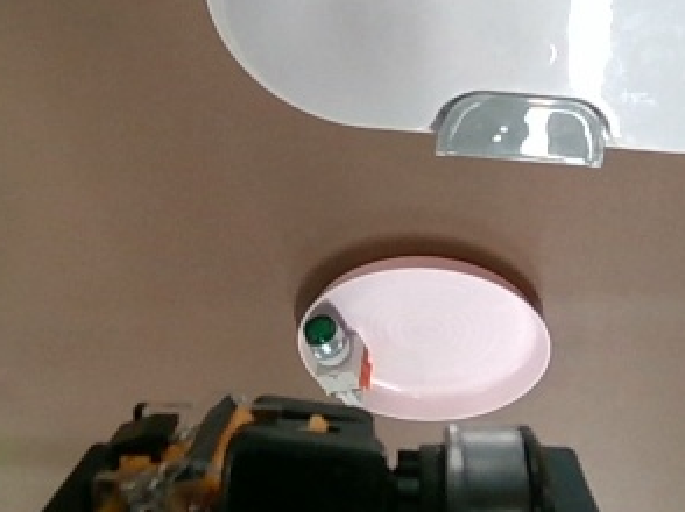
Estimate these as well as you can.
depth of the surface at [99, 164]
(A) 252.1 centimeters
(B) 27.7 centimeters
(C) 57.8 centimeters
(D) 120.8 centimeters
(C)

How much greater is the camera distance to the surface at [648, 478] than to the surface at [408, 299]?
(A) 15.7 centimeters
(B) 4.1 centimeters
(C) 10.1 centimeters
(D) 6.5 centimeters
(A)

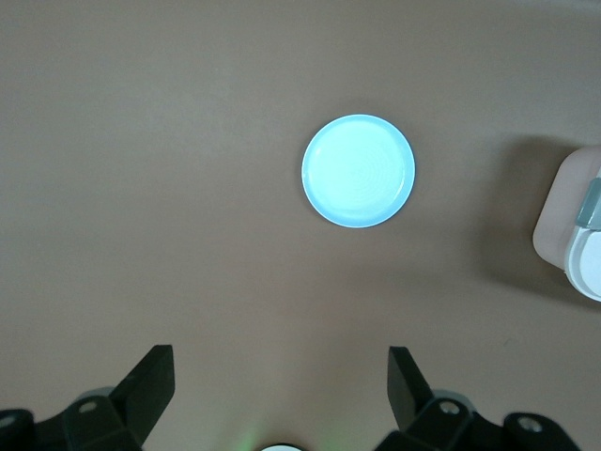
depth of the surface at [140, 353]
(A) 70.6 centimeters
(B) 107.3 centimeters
(A)

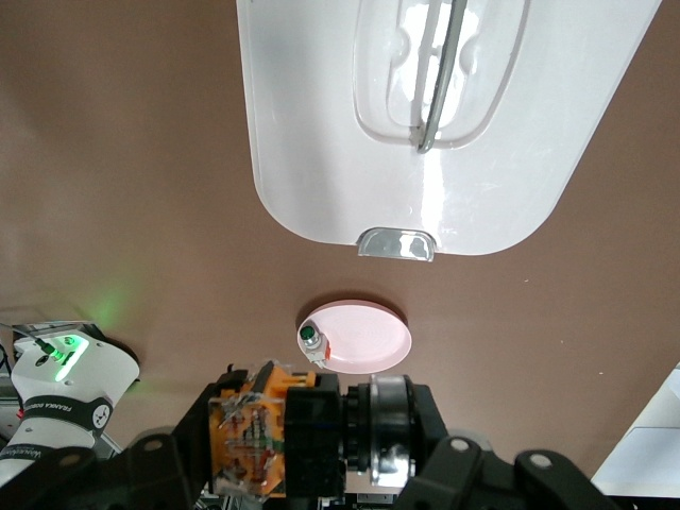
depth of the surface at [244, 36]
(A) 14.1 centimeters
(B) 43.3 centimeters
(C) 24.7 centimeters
(C)

